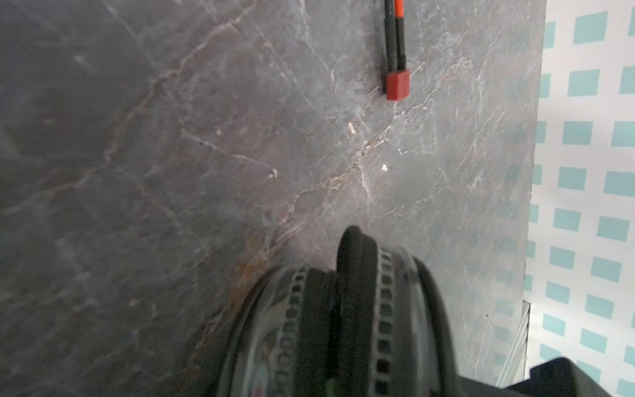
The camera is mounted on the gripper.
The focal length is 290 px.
I need to know if the spot at (x=425, y=381) is closer than 10 cm to the camera.
A: Yes B: No
A
I'd like to know which is nearer the camera: the spot at (x=443, y=384) or the spot at (x=598, y=259).
A: the spot at (x=443, y=384) B: the spot at (x=598, y=259)
A
Work out which of the spot at (x=281, y=33) and the spot at (x=627, y=270) is closer to the camera.
A: the spot at (x=627, y=270) B: the spot at (x=281, y=33)
B
Taking depth into account, what's the distance between the spot at (x=443, y=384) and the spot at (x=101, y=188)?
A: 14 cm B: 21 cm C: 9 cm
C
